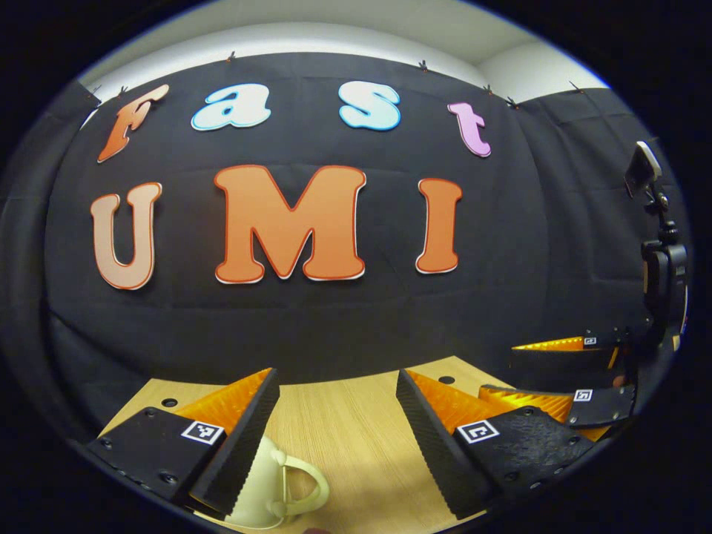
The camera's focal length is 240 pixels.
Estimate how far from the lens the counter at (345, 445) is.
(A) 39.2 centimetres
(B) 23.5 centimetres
(A)
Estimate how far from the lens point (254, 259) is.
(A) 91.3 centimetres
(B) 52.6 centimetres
(B)
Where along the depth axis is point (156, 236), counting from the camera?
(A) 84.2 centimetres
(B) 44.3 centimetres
(B)
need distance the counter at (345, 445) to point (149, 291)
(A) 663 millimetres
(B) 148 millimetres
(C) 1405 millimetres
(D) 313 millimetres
(A)
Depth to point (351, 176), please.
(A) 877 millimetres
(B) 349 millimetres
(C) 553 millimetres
(C)
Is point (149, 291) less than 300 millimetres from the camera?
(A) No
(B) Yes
(A)
